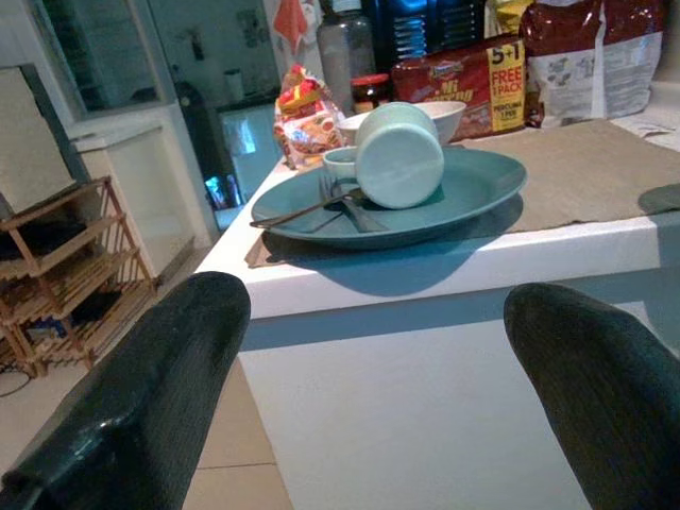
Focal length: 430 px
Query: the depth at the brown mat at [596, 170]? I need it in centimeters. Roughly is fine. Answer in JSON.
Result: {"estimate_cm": 41}
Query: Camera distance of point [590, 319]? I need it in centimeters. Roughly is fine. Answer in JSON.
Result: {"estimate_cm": 8}
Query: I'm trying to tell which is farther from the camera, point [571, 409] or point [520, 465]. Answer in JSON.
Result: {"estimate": "point [520, 465]"}
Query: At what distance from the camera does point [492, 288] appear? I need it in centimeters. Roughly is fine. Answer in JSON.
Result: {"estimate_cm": 32}
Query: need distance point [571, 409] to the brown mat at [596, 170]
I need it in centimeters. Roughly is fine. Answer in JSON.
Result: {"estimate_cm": 40}
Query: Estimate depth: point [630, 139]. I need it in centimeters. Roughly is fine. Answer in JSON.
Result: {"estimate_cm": 48}
